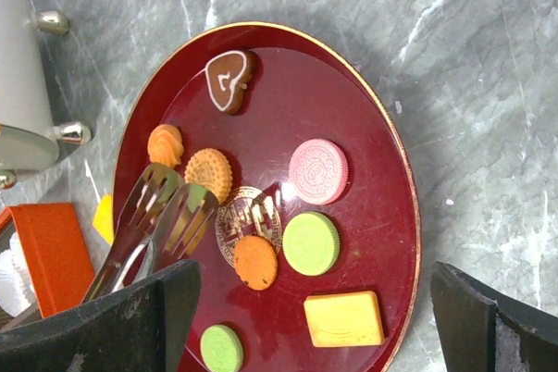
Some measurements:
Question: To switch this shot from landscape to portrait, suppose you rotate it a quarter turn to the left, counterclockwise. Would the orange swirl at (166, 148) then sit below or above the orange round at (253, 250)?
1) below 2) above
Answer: 1)

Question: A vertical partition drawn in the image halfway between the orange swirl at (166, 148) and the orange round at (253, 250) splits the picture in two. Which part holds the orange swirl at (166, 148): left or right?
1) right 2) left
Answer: 2)

